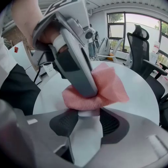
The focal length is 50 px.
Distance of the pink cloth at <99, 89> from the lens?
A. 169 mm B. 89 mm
B. 89 mm
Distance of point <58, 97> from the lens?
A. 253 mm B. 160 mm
B. 160 mm
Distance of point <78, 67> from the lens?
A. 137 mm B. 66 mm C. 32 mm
B. 66 mm
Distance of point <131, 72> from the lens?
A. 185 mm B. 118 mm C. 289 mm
A. 185 mm
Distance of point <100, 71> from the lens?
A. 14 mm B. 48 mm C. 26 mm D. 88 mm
D. 88 mm
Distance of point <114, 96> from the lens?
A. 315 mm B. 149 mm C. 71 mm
C. 71 mm
